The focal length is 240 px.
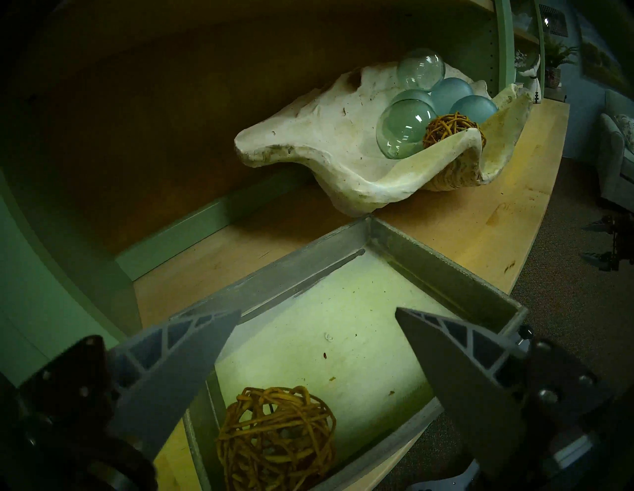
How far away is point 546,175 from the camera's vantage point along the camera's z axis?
1.317 ft

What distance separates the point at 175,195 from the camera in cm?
40.5

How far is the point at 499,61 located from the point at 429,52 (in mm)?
231

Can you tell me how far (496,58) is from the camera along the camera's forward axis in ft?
1.521

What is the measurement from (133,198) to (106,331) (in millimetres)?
306

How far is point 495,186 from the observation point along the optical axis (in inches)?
15.67

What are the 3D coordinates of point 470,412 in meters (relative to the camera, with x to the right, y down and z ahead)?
(0.046, 0.050, 0.062)

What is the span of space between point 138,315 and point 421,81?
2.136 ft

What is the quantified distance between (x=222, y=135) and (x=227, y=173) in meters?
0.070

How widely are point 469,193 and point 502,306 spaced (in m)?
0.276

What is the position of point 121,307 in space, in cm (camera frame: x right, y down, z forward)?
(-24.6, 7.7, 27.0)

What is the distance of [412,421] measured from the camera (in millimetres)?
135

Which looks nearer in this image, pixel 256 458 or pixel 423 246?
pixel 256 458

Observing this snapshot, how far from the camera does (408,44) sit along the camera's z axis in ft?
1.978

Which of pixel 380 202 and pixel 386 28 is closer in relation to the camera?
pixel 380 202

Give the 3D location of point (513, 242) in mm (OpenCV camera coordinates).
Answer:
(264, -6, 292)

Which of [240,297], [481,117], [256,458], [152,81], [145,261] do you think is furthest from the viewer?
[145,261]

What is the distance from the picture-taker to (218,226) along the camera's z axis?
1.514ft

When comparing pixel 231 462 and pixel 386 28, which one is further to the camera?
pixel 386 28

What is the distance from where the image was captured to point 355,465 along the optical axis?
0.122 m

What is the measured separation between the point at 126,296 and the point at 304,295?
26.2 centimetres

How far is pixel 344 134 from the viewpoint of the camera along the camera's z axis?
1.395ft

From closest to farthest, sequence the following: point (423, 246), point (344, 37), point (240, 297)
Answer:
point (423, 246)
point (240, 297)
point (344, 37)
